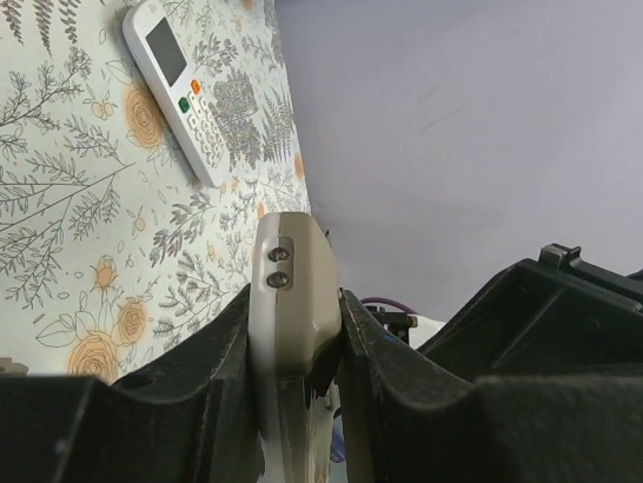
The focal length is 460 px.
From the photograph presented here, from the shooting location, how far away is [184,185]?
0.365 m

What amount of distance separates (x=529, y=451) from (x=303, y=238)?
87 mm

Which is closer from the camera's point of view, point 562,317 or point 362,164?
point 562,317

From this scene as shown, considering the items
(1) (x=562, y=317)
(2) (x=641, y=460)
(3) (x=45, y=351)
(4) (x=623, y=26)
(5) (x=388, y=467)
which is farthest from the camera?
(4) (x=623, y=26)

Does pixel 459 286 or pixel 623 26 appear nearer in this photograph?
pixel 623 26

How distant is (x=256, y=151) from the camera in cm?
51.7

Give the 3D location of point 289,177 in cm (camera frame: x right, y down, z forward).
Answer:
(-4.4, -8.7, 62.8)

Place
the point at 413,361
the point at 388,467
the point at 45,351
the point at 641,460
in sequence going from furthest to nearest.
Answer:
the point at 45,351 > the point at 413,361 > the point at 388,467 > the point at 641,460

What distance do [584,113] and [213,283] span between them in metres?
0.551

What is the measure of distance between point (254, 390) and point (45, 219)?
0.183 meters

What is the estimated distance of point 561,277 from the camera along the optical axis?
0.622 feet

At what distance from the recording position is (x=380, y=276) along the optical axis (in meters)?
0.800

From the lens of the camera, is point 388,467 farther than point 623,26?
No

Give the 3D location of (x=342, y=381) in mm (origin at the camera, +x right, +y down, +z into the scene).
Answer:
(5, 34, 112)

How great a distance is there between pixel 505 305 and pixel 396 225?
0.565 metres

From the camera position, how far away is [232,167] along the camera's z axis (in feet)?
1.489

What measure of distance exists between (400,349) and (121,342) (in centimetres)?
23.6

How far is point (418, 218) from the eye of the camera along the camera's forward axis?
2.443 ft

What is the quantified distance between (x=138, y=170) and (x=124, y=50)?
80 mm

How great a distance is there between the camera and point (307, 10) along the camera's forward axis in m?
0.663

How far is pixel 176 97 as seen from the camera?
1.063ft

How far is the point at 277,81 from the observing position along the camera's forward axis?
60.7 centimetres

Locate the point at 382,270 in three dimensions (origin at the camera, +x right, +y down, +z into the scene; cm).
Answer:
(10.3, 4.9, 79.5)
